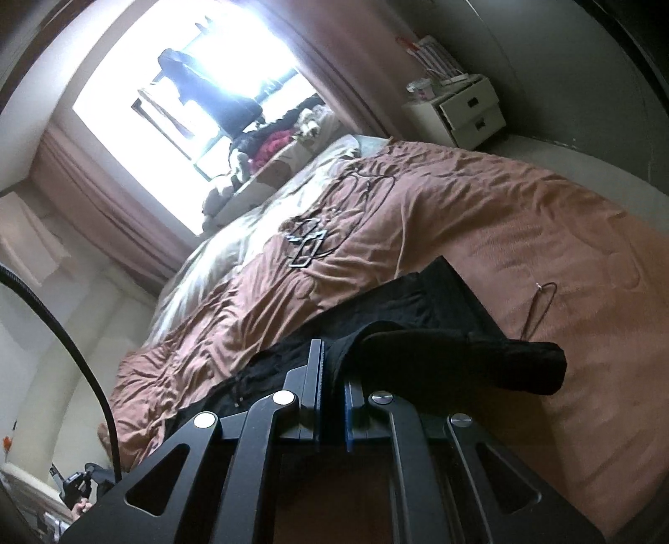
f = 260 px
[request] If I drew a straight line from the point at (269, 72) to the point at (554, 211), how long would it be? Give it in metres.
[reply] 2.02 meters
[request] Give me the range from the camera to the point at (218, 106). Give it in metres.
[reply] 1.40 meters
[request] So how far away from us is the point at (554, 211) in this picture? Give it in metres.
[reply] 0.22 meters
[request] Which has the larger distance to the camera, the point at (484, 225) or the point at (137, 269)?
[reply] the point at (137, 269)
